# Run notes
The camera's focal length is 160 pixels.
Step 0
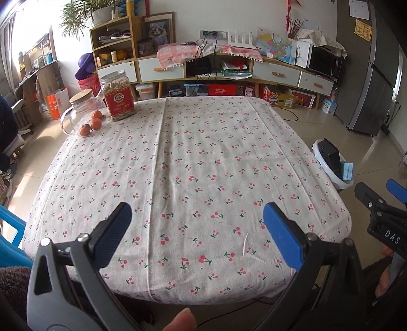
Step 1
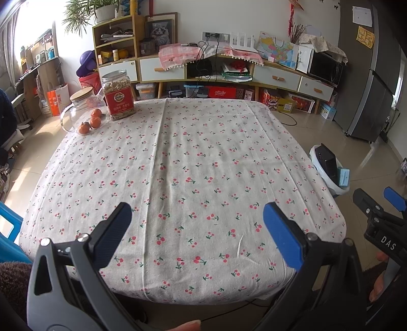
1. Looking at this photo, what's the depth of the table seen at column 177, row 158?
Roughly 0.339 metres from the viewpoint.
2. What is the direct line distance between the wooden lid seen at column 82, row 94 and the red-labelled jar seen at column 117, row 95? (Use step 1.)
They're about 0.116 metres apart.
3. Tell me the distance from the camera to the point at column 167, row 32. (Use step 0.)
Approximately 1.017 metres.
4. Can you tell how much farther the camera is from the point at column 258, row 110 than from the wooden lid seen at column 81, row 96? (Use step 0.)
by 0.140 metres
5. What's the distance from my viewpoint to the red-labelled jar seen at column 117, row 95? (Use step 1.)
It's roughly 0.398 metres from the lens.
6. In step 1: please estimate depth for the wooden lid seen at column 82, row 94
The camera is 0.339 metres from the wooden lid seen at column 82, row 94.
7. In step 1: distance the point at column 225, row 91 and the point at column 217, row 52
Close to 0.355 metres.
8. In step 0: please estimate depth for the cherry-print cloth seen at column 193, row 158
0.331 metres.
